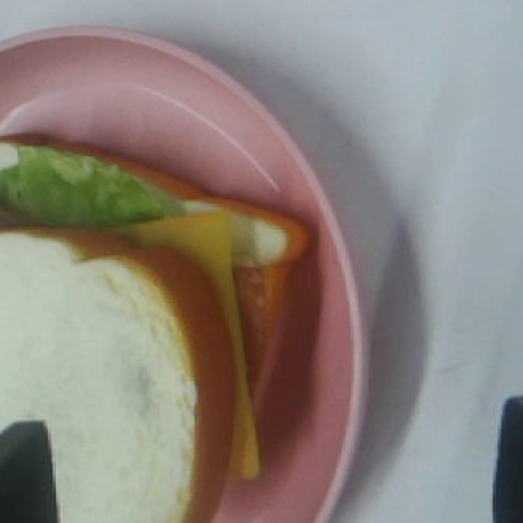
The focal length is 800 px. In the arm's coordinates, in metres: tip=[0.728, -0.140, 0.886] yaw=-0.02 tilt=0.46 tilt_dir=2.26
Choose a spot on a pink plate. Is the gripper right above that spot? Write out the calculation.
Pink plate: pixel (126, 93)
Spot straight below the gripper: (373, 363)
Error right in the image ≈ -0.087 m
Error up in the image ≈ 0.084 m
Image right, in the arm's axes = (cos(yaw), sin(yaw)) = (cos(-0.02), sin(-0.02)) = (1.000, -0.020)
Image up, in the arm's axes = (-sin(yaw), cos(yaw)) = (0.020, 1.000)
Move = error right * image right + error up * image up = -0.087 * (1.000, -0.020) + 0.084 * (0.020, 1.000) = (-0.085, 0.086) m
Target = tip + move = (0.728, -0.140) + (-0.085, 0.086) = (0.643, -0.054) m
Length of the move = sqrt((-0.085)^2 + 0.086^2) = 0.121 m
Lined up (within 0.02 m)? 0.121 >= 0.02, so no
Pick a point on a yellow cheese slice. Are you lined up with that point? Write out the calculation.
Yellow cheese slice: pixel (201, 236)
Spot straight below the gripper: (373, 363)
Error right in the image ≈ -0.050 m
Error up in the image ≈ 0.035 m
Image right, in the arm's axes = (cos(yaw), sin(yaw)) = (cos(-0.02), sin(-0.02)) = (1.000, -0.020)
Image up, in the arm's axes = (-sin(yaw), cos(yaw)) = (0.020, 1.000)
Move = error right * image right + error up * image up = -0.050 * (1.000, -0.020) + 0.035 * (0.020, 1.000) = (-0.049, 0.036) m
Target = tip + move = (0.728, -0.140) + (-0.049, 0.036) = (0.679, -0.104) m
Length of the move = sqrt((-0.049)^2 + 0.036^2) = 0.061 m
Lined up (within 0.02 m)? 0.061 >= 0.02, so no
